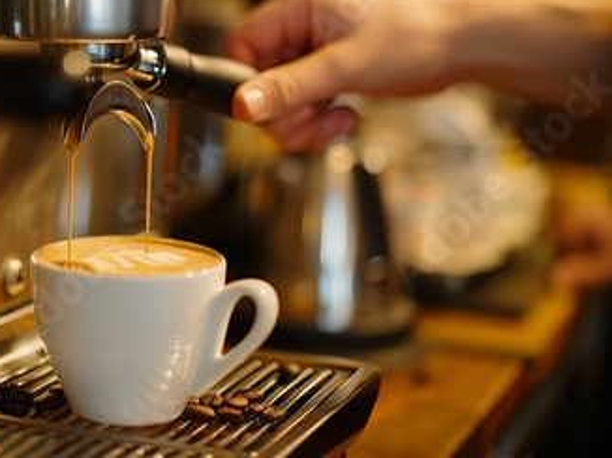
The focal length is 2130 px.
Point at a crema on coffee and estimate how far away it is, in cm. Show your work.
Location: (130, 256)
Edge pixels: (38, 252), (222, 258)
Span in the image = √((222 − 38)² + (258 − 252)²) = 184 px
True span ≈ 8.3 cm
Depth = focal length × true span ÷ span in the image = 2130 × 8.3 ÷ 184 = 96.1 cm
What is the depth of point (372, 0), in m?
1.238
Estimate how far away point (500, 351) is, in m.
1.357
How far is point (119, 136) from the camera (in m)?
1.155
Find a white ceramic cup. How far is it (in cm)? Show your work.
Location: (141, 327)
Edge pixels: (38, 325), (271, 329)
Span in the image = √((271 − 38)² + (329 − 325)²) = 233 px
True span ≈ 10.1 cm
Depth = focal length × true span ÷ span in the image = 2130 × 10.1 ÷ 233 = 92.3 cm
